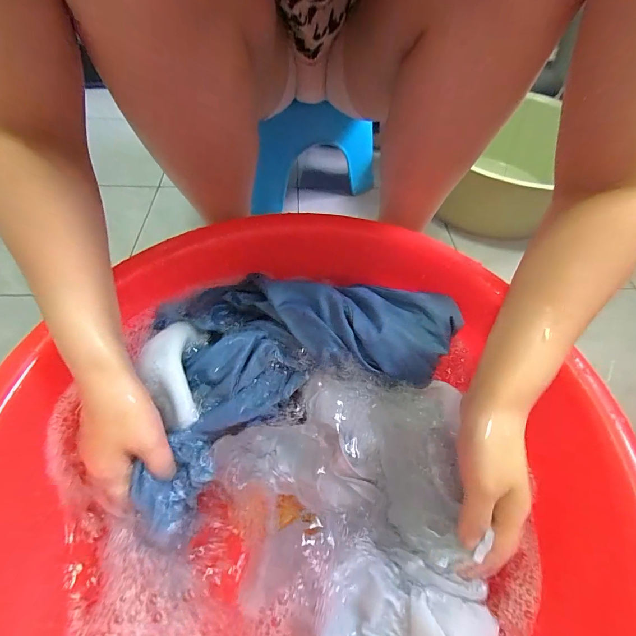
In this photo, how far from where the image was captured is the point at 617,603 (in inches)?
8.45

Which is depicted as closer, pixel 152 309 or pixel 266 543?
pixel 266 543

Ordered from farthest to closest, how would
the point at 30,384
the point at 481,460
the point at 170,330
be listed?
the point at 170,330 → the point at 30,384 → the point at 481,460

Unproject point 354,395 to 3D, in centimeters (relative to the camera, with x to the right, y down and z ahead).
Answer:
(3.8, 8.2, 34.4)

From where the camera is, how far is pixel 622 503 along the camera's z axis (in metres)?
0.24

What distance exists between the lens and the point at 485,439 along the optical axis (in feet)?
0.83

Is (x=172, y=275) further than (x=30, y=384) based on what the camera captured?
Yes

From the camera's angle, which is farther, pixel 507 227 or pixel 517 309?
pixel 507 227

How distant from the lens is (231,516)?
0.30 m

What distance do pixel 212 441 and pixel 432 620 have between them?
0.23 m

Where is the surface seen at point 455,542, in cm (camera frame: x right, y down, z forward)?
(11.0, 18.1, 26.0)

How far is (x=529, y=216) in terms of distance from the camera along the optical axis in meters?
0.55

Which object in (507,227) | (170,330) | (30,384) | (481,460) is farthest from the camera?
(507,227)

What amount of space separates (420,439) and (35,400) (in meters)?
0.35

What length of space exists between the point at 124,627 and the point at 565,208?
19.18 inches

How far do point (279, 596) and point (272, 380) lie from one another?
177 mm

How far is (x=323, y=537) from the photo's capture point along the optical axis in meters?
0.28

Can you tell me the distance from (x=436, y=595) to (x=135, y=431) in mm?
275

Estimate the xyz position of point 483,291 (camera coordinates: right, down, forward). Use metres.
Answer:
(0.185, -0.030, 0.362)

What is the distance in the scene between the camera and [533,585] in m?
0.26

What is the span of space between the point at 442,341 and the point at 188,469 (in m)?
0.28

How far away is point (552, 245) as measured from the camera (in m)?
0.28

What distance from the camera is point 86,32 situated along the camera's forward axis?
20.1 cm
